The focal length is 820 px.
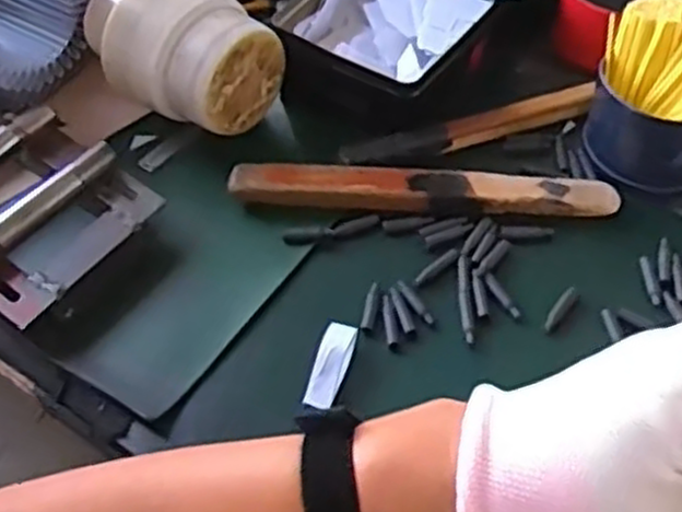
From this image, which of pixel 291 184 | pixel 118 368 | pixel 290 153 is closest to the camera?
pixel 118 368

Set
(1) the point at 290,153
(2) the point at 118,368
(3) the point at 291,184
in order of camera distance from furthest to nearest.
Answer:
1. (1) the point at 290,153
2. (3) the point at 291,184
3. (2) the point at 118,368

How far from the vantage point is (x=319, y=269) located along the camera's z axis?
585 millimetres

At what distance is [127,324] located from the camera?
1.859ft

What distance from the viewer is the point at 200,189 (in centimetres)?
61.7

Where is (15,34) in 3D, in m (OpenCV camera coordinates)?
(-0.269, -0.184, 0.662)

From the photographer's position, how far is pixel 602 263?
1.904ft

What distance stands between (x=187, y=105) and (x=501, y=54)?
274 millimetres

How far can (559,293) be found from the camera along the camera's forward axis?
56.3 cm

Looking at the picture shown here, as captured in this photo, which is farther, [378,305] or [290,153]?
[290,153]

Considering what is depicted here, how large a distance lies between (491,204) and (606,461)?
33.0cm

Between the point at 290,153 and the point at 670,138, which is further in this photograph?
the point at 290,153

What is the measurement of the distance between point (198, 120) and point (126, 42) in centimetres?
8.0

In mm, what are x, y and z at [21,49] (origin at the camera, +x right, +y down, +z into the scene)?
(-267, -173, 671)

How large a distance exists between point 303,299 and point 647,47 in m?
0.31

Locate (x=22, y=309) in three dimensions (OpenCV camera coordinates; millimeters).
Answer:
(-210, 33, 545)

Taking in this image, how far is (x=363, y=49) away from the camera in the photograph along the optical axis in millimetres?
657

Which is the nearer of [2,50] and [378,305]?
[378,305]

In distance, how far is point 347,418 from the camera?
1.133 feet

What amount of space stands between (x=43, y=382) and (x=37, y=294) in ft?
0.19

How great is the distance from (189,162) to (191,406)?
7.96 inches

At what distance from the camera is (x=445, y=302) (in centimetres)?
56.2

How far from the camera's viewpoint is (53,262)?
570 millimetres
